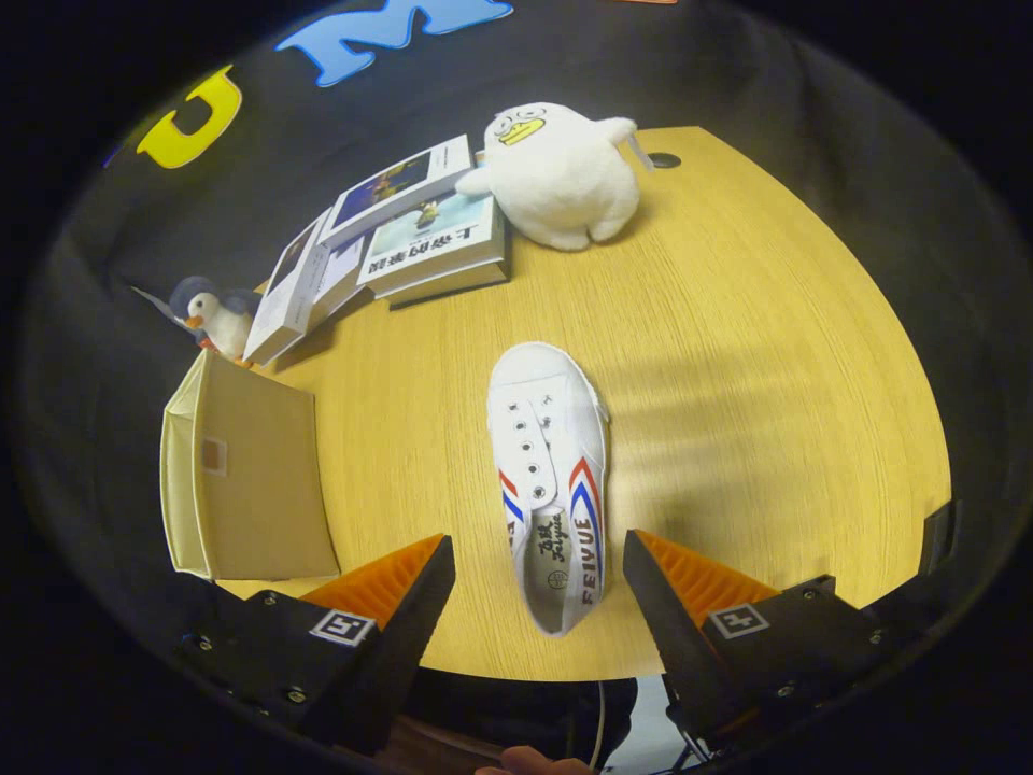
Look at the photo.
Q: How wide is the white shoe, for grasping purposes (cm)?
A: 7.5 cm
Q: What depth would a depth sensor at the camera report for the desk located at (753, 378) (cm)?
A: 25.8 cm
